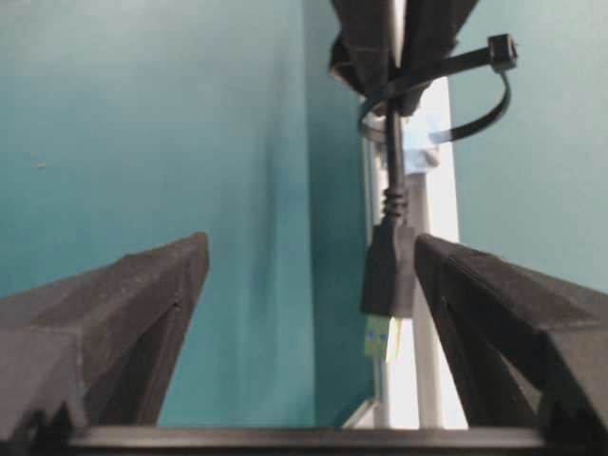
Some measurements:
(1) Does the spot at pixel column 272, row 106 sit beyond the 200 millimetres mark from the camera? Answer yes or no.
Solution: yes
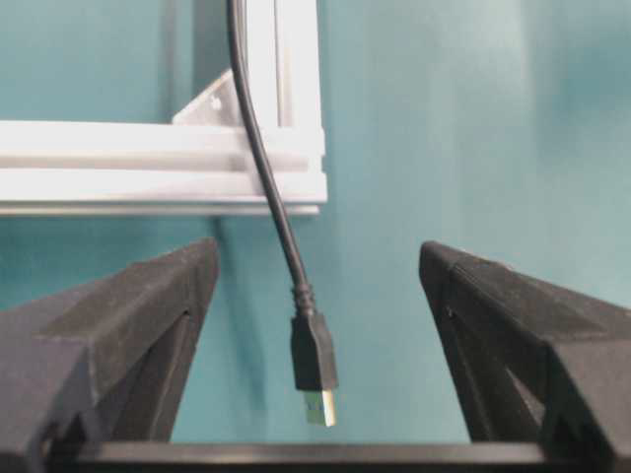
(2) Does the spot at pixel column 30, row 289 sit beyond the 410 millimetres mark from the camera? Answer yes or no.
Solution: no
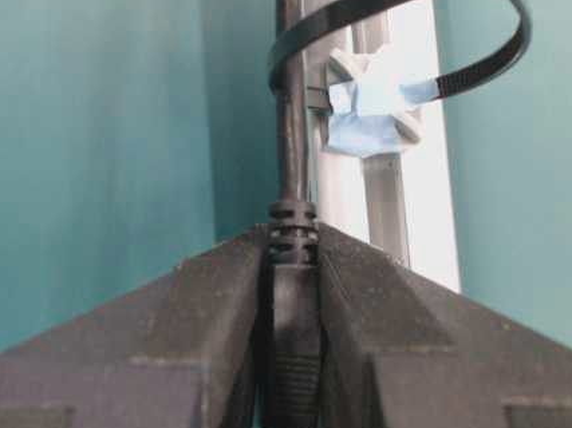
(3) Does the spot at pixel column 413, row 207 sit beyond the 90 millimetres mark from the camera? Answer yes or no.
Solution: yes
